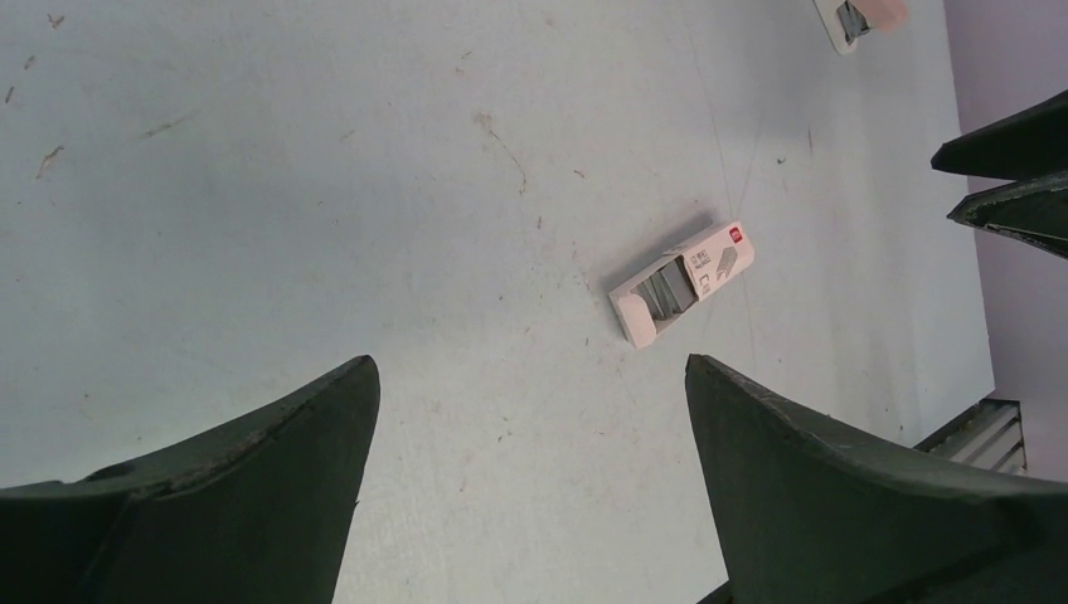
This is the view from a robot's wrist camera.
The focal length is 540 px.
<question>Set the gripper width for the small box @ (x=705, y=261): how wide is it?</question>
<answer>32mm</answer>
